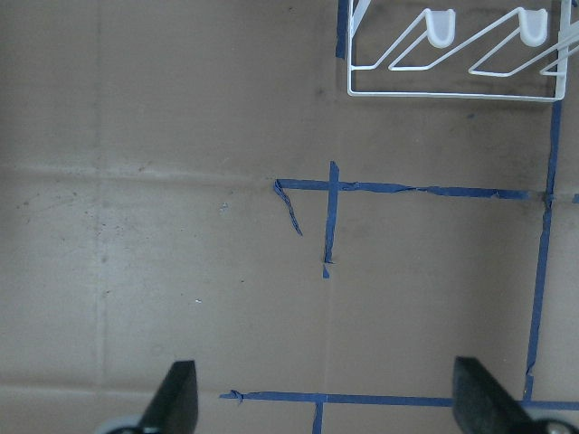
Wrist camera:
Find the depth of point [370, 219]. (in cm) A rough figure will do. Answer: About 46 cm from the camera.
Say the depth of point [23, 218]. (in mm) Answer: 454 mm or so.
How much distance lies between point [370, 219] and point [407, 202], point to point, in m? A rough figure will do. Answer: Just about 0.04 m.
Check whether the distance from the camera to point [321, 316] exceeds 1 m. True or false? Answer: false
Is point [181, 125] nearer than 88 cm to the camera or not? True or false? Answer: true
